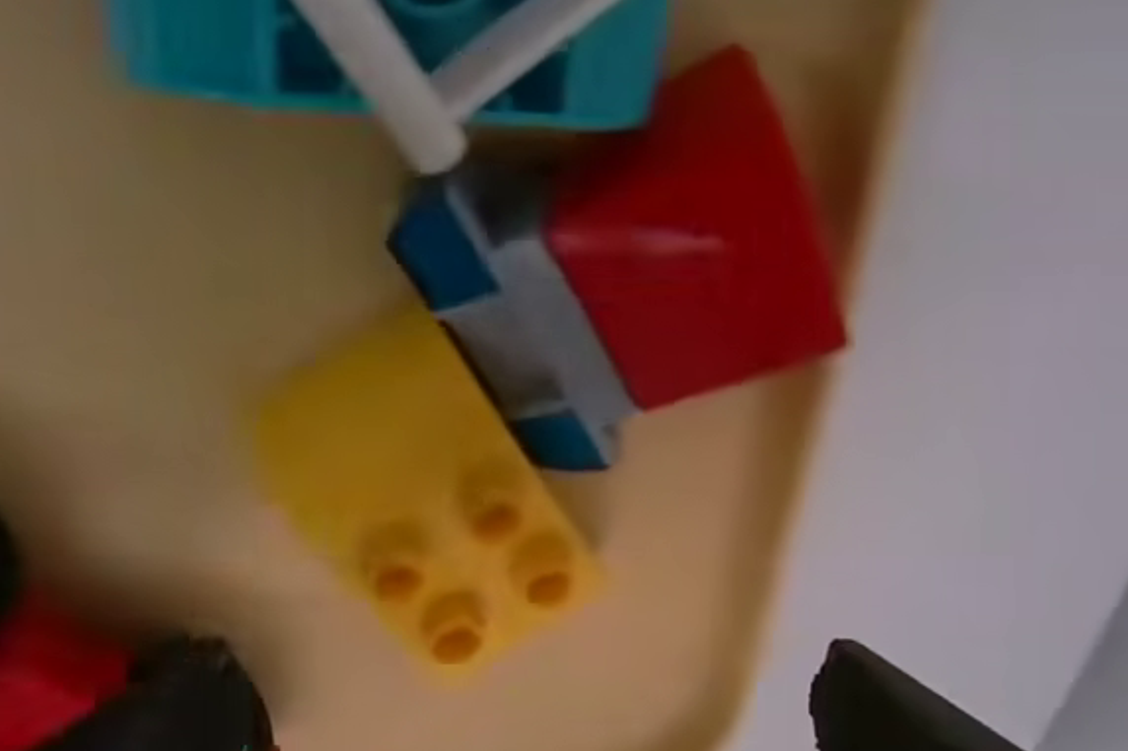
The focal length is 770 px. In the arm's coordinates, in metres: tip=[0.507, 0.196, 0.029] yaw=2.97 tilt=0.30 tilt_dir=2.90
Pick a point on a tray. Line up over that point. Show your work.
Tray: at (113, 261)
Going straight down, the gripper lands at: (480, 573)
Error right in the image ≈ -0.042 m
Error up in the image ≈ 0.045 m
Image right, in the arm's axes = (cos(yaw), sin(yaw)) = (cos(2.97), sin(2.97)) = (-0.985, 0.171)
Image up, in the arm's axes = (-sin(yaw), cos(yaw)) = (-0.171, -0.985)
Move = error right * image right + error up * image up = -0.042 * (-0.985, 0.171) + 0.045 * (-0.171, -0.985) = (0.034, -0.052) m
Target = tip + move = (0.507, 0.196) + (0.034, -0.052) = (0.541, 0.144) m
Distance to move = sqrt(0.034^2 + (-0.052)^2) = 0.062 m
Already lined up (within 0.02 m)? 0.062 >= 0.02, so no
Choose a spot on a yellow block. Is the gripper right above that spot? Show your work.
Yellow block: at (393, 462)
Going straight down, the gripper lands at: (480, 573)
Error right in the image ≈ -0.011 m
Error up in the image ≈ 0.018 m
Image right, in the arm's axes = (cos(yaw), sin(yaw)) = (cos(2.97), sin(2.97)) = (-0.985, 0.171)
Image up, in the arm's axes = (-sin(yaw), cos(yaw)) = (-0.171, -0.985)
Move = error right * image right + error up * image up = -0.011 * (-0.985, 0.171) + 0.018 * (-0.171, -0.985) = (0.008, -0.020) m
Target = tip + move = (0.507, 0.196) + (0.008, -0.020) = (0.515, 0.176) m
Distance to move = sqrt(0.008^2 + (-0.020)^2) = 0.022 m
Lined up (within 0.02 m)? 0.022 >= 0.02, so no
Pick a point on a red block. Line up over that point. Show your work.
Red block: at (687, 245)
Going straight down, the gripper lands at: (480, 573)
Error right in the image ≈ 0.025 m
Error up in the image ≈ 0.048 m
Image right, in the arm's axes = (cos(yaw), sin(yaw)) = (cos(2.97), sin(2.97)) = (-0.985, 0.171)
Image up, in the arm's axes = (-sin(yaw), cos(yaw)) = (-0.171, -0.985)
Move = error right * image right + error up * image up = 0.025 * (-0.985, 0.171) + 0.048 * (-0.171, -0.985) = (-0.033, -0.043) m
Target = tip + move = (0.507, 0.196) + (-0.033, -0.043) = (0.474, 0.153) m
Distance to move = sqrt((-0.033)^2 + (-0.043)^2) = 0.054 m
Already lined up (within 0.02 m)? 0.054 >= 0.02, so no
